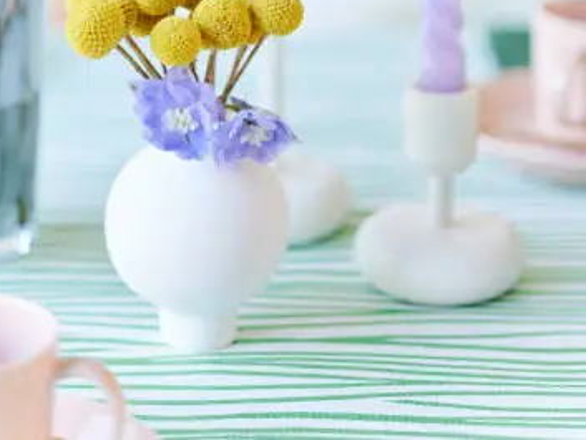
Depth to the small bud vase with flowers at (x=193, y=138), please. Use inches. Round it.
50 in

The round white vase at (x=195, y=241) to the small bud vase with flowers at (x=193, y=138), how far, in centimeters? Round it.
5 cm

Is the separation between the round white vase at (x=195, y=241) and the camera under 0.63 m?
no

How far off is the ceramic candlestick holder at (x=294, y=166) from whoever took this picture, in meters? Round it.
1.47 m

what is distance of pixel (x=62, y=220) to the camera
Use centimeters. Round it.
147 cm

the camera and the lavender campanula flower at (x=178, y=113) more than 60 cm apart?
yes

